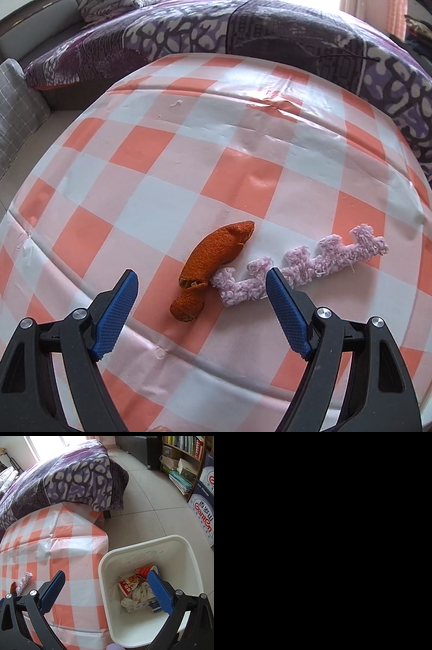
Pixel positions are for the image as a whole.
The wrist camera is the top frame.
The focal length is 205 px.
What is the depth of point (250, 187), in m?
0.17
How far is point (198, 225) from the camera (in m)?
0.16
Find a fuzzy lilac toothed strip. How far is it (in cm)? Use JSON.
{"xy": [302, 266], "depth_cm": 12.4}
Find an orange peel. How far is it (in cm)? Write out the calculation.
Location: (211, 262)
Opposite edges: (173, 317), (235, 223)
Apparent size = sqrt((235 - 173)^2 + (317 - 223)^2) = 113 px
Actual size ≈ 7.4 cm
Distance = focal length * actual size / apparent size = 205 * 7.4 / 113 = 13.4 cm
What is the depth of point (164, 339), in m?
0.13
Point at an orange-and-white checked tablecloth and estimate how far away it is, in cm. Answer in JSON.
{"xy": [172, 159], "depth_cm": 18.6}
